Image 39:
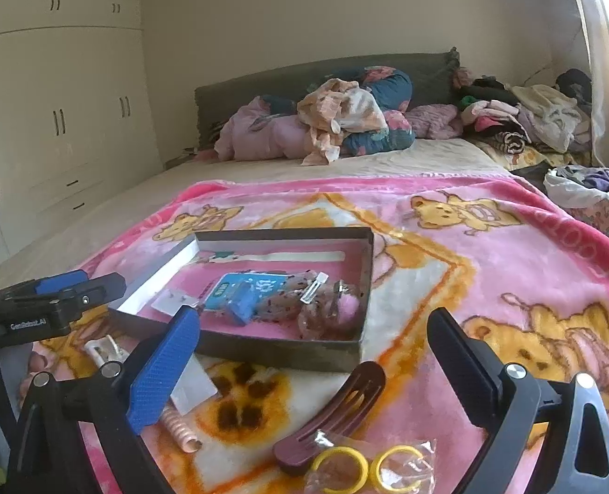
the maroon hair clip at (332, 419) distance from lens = 183 mm
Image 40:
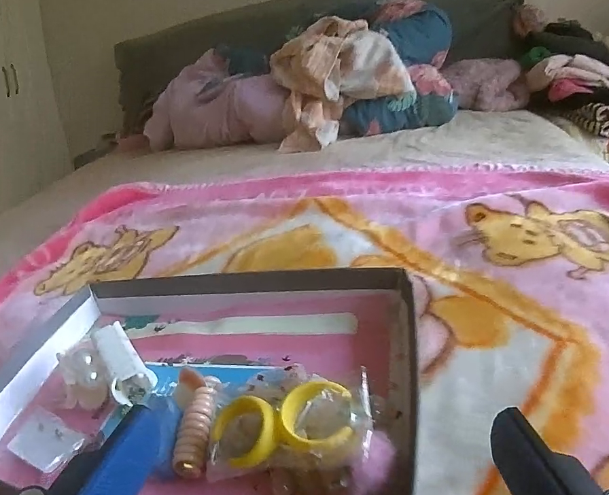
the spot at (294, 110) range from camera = 1119 mm
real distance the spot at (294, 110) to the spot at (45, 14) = 2499 mm
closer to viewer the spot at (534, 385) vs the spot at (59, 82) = the spot at (534, 385)
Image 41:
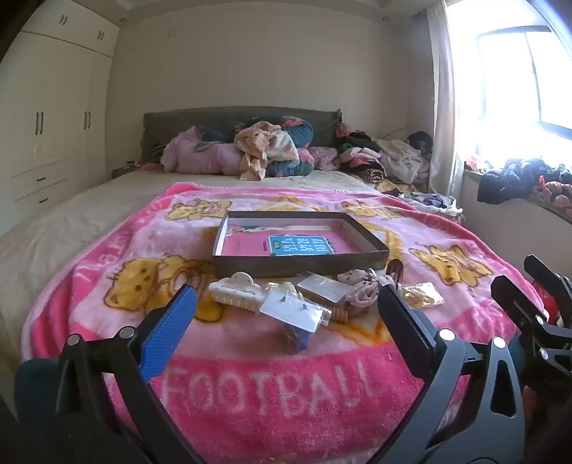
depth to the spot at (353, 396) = 162 mm
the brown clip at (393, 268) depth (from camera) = 346 mm
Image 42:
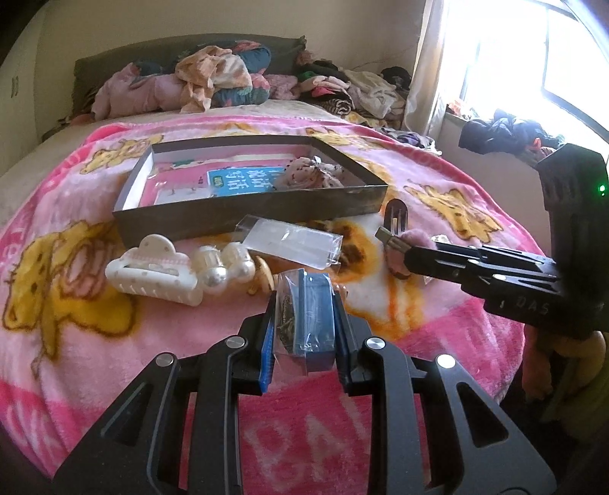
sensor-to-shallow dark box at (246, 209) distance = 207 mm
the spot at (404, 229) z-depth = 252 mm
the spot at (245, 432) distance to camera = 96 mm
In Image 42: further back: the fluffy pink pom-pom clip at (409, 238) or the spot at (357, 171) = the spot at (357, 171)
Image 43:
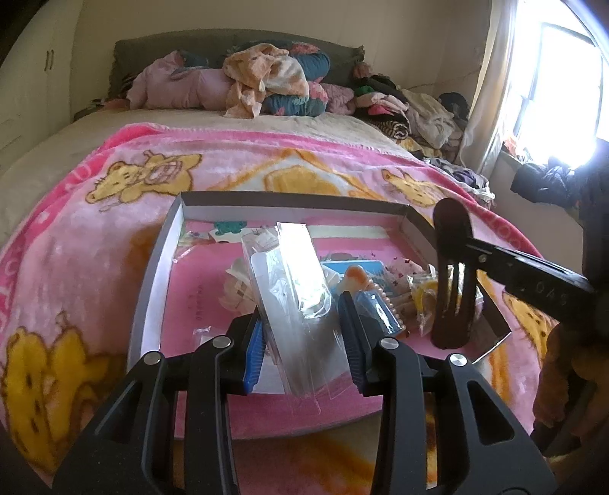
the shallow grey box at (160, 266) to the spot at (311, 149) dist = 468 mm
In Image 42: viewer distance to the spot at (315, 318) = 91 mm
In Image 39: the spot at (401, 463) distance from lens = 138 mm
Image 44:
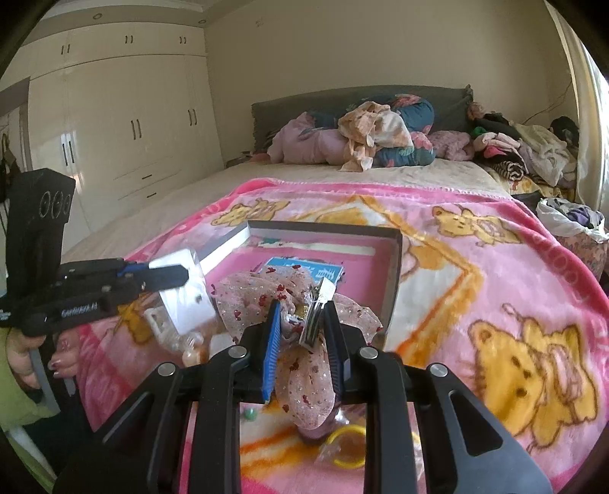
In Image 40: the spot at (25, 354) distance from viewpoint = 282 mm
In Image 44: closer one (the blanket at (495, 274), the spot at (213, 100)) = the blanket at (495, 274)
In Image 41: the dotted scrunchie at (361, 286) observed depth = 260 mm
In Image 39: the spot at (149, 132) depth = 2532 mm
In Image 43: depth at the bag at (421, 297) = 173 mm
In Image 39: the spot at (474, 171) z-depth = 748 mm
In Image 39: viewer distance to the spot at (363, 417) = 182 mm
